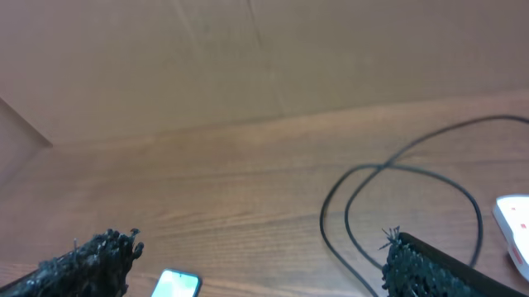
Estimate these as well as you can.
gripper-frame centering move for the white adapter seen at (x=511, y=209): Right: 31 cm, down: 14 cm.
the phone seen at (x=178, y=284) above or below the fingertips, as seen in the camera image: Below.
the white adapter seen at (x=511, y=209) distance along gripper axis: 20 cm.
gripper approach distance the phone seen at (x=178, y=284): 21 cm.
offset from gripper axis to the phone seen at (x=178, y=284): Left: 13 cm, down: 29 cm.
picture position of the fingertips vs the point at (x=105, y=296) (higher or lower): Higher.
